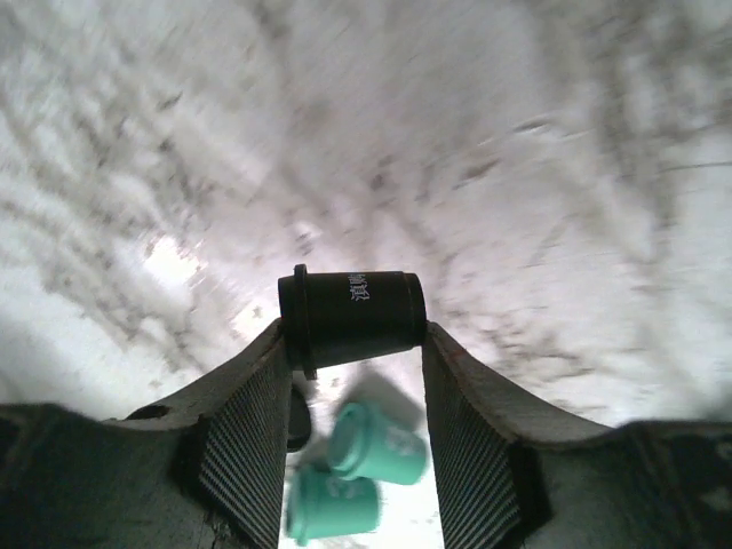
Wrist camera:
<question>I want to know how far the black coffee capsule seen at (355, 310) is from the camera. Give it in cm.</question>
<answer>13.7 centimeters.</answer>
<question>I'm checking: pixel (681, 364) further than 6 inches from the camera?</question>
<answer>Yes.</answer>
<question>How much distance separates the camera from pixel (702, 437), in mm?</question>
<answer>34 millimeters.</answer>
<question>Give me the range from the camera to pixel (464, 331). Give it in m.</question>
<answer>0.214 meters.</answer>
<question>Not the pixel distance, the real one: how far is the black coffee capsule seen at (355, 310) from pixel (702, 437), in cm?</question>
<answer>10.7 centimeters.</answer>
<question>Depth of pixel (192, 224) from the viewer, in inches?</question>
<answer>7.7 inches.</answer>
